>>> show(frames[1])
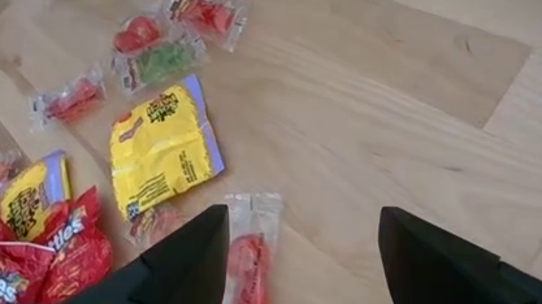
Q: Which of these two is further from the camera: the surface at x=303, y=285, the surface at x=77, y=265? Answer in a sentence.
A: Ranking the surface at x=303, y=285 and the surface at x=77, y=265 by depth, the farther comes out as the surface at x=77, y=265.
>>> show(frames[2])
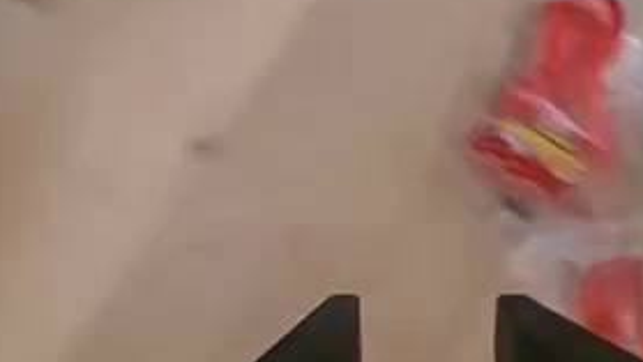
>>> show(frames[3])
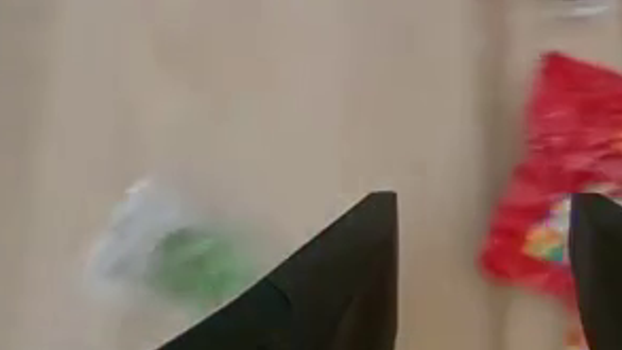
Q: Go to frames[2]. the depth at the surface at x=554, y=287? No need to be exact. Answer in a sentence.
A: Relative to the camera, the surface at x=554, y=287 sits at a depth of 16 cm.
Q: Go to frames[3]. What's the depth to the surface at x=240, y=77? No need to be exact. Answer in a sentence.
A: The surface at x=240, y=77 appears at a camera distance of 23 cm.
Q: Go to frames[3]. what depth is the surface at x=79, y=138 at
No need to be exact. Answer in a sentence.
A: As far as I can tell, the surface at x=79, y=138 is 23 cm from the camera.
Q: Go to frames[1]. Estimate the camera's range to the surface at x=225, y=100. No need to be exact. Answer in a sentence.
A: The z-distance from the camera to the surface at x=225, y=100 is 28 cm.
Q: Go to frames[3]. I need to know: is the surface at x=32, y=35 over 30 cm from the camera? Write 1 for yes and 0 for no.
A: 0
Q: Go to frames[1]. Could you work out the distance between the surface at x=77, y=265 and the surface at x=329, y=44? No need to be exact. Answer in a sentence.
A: The surface at x=77, y=265 and the surface at x=329, y=44 sit about 21 cm from each other.
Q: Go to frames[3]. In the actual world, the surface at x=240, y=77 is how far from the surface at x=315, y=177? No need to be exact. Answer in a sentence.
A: The real-world distance between the surface at x=240, y=77 and the surface at x=315, y=177 is approximately 4 cm.
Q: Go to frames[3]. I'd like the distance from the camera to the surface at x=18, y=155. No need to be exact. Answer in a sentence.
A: The surface at x=18, y=155 is at a depth of 23 cm.
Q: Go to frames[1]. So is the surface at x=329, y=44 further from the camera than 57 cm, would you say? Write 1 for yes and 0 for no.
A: 0
